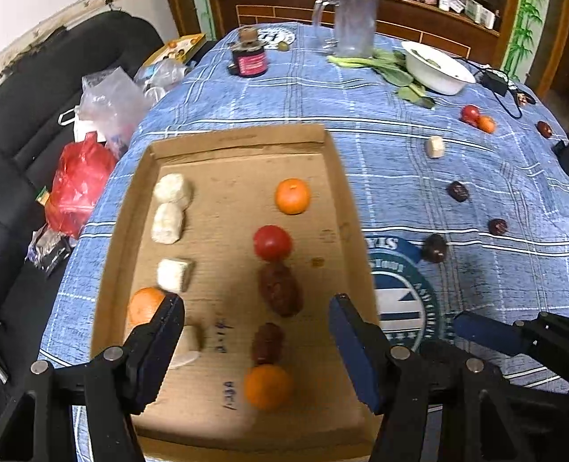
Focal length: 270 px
How far is the spot at pixel <427, 400> from me, looking through this camera?
About 5.6 cm.
Need depth of the spot at pixel <400, 162> from the camera.
About 30.1 cm.
Judging from the image, how far is the spot at pixel <244, 65> from the spot at pixel <427, 400>?
About 47.3 cm.
Estimate the real-world distance between the spot at pixel <199, 189> and the spot at pixel <400, 162>.
About 23.5 cm.
